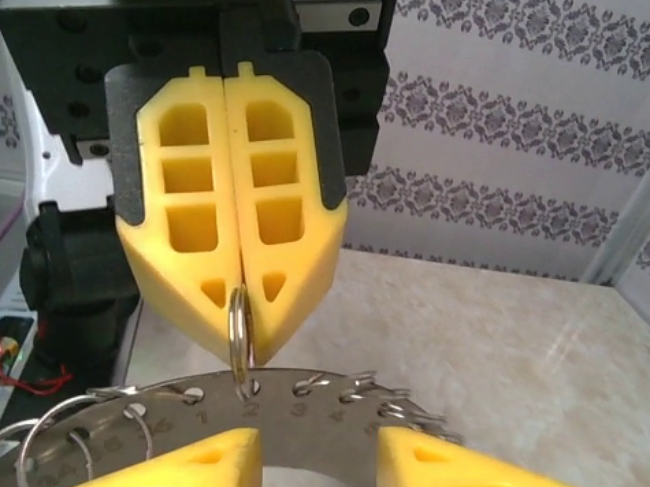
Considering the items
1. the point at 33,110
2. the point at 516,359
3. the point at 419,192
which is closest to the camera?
the point at 33,110

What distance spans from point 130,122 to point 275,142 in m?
0.032

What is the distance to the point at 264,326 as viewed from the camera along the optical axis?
111mm

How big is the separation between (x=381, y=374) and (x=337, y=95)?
430 millimetres

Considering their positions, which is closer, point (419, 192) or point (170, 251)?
point (170, 251)

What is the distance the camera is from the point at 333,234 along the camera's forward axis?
0.119m

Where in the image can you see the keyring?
(241, 344)

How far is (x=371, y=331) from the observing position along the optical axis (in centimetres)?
60.6

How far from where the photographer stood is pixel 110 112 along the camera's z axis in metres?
0.118

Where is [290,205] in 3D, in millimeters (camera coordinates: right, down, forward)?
(-8, -8, 120)

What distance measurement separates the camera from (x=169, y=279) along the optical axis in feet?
0.362

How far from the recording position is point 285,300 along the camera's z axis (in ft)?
0.371

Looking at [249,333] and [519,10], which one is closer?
[249,333]

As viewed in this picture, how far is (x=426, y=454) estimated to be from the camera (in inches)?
3.14

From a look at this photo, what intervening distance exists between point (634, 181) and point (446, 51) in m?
0.388

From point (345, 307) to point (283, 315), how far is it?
0.527m

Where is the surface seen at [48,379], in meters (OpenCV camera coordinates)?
(-0.226, 0.111, 0.432)

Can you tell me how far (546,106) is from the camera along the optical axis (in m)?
0.750
